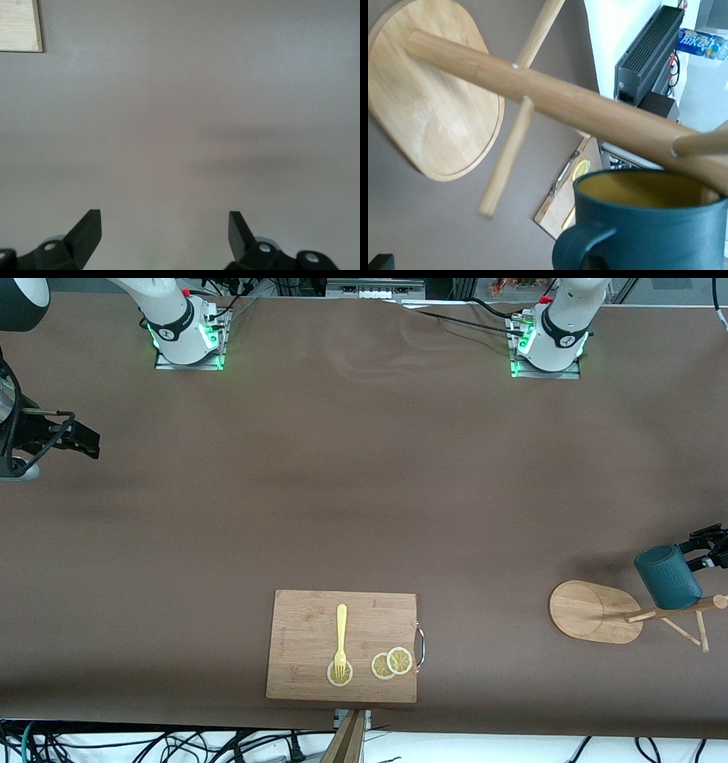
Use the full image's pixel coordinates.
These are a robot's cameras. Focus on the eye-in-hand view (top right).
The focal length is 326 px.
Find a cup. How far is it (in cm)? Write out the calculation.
Position in the image: (661, 252)
Edge pixels: (552, 252), (723, 252)
Size in pixels = 723 - 552 = 171 px
Real size: about 8.1 cm
Distance from the camera = focal length * real size / size in pixels = 326 * 8.1 / 171 = 15.4 cm
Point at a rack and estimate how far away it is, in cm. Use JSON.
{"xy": [430, 101], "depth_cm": 31.4}
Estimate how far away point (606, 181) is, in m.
0.191
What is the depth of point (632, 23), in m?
0.705
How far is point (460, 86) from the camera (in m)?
0.339
